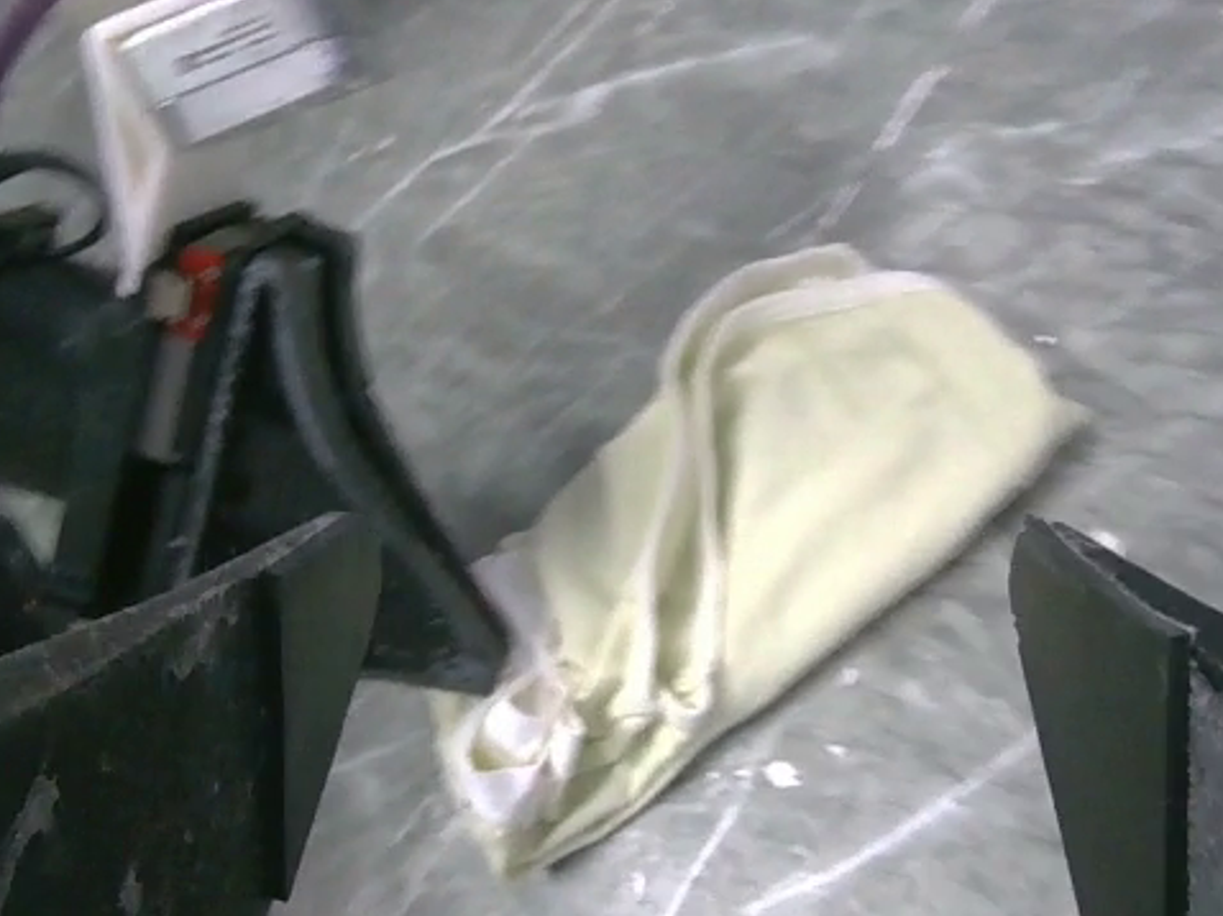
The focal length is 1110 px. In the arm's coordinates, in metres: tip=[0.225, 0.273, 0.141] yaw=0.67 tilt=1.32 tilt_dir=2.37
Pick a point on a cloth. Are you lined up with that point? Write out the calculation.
Cloth: at (848, 423)
Going straight down, the gripper lands at: (974, 694)
Error right in the picture ≈ -0.023 m
Error up in the picture ≈ 0.068 m
Picture right, in the arm's axes = (cos(yaw), sin(yaw)) = (cos(0.67), sin(0.67)) = (0.784, 0.621)
Picture up, in the arm's axes = (-sin(yaw), cos(yaw)) = (-0.621, 0.784)
Move = error right * picture right + error up * picture up = -0.023 * (0.784, 0.621) + 0.068 * (-0.621, 0.784) = (-0.060, 0.039) m
Target = tip + move = (0.225, 0.273) + (-0.060, 0.039) = (0.165, 0.312) m
Length of the move = sqrt((-0.060)^2 + 0.039^2) = 0.072 m
Lined up (within 0.02 m)? 0.072 >= 0.02, so no
